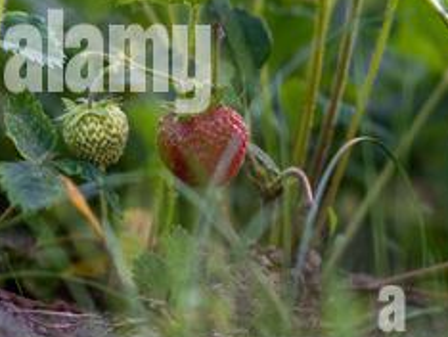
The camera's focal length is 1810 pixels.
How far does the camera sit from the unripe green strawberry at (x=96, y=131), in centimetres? about 58 centimetres
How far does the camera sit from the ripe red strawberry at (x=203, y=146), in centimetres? about 59 centimetres
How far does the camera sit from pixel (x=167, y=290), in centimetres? about 59 centimetres
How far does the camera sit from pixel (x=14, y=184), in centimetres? about 55 centimetres
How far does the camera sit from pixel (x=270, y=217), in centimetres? about 64 centimetres
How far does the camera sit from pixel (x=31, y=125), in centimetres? about 59 centimetres
